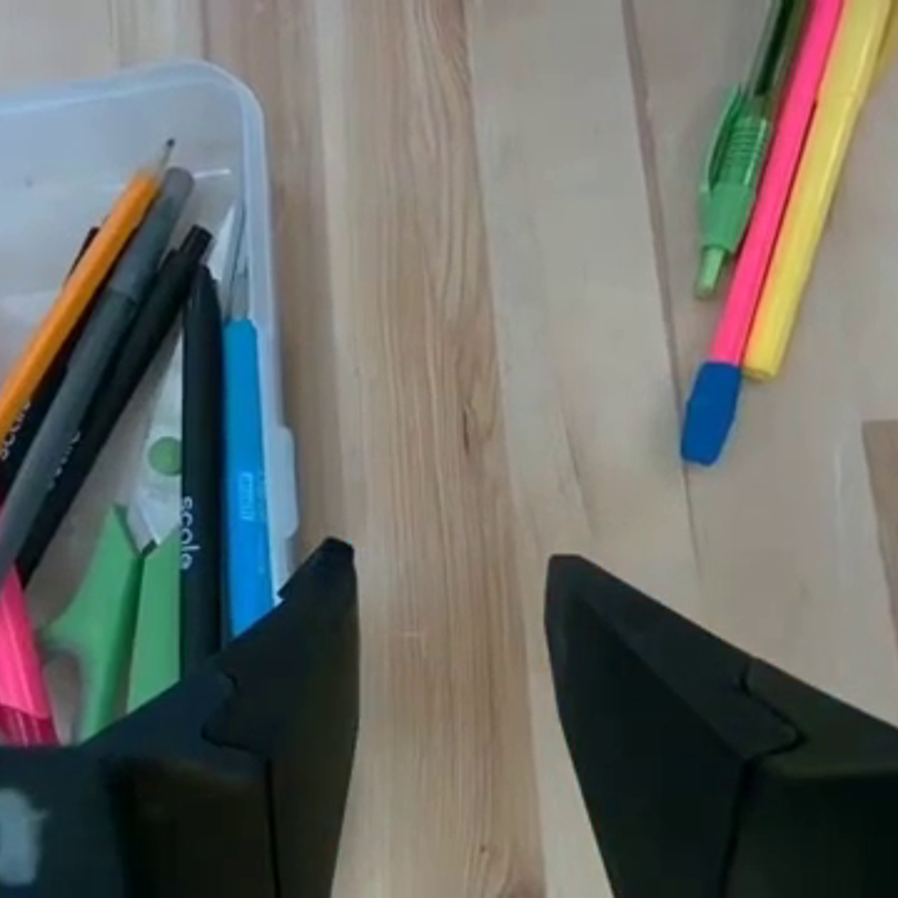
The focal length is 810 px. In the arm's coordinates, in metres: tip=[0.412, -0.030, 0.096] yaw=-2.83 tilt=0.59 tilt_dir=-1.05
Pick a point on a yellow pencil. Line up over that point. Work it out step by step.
Yellow pencil: at (826, 145)
Spot straight below the gripper: (483, 621)
Offset right in the picture: about 0.091 m
Offset up in the picture: about 0.117 m
Picture right, in the arm's axes = (cos(yaw), sin(yaw)) = (cos(-2.83), sin(-2.83)) = (-0.952, -0.307)
Picture up, in the arm's axes = (-sin(yaw), cos(yaw)) = (0.307, -0.952)
Move = offset right * picture right + offset up * picture up = 0.091 * (-0.952, -0.307) + 0.117 * (0.307, -0.952) = (-0.051, -0.139) m
Target = tip + move = (0.412, -0.030) + (-0.051, -0.139) = (0.361, -0.169) m
Length of the move = sqrt((-0.051)^2 + (-0.139)^2) = 0.148 m
Lined up before moving (within 0.02 m)? 0.148 >= 0.02, so no
